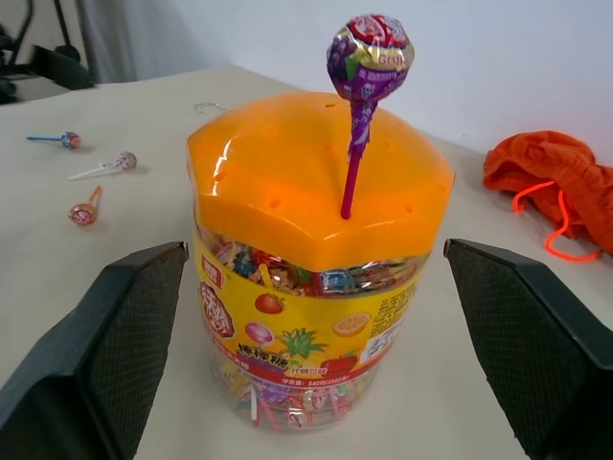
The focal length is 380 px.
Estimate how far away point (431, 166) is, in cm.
18.3
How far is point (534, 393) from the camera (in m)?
0.067
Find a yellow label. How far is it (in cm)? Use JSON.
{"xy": [294, 340], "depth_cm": 20.3}
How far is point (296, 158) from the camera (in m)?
0.170
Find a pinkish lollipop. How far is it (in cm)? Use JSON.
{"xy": [126, 162], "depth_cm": 48.3}
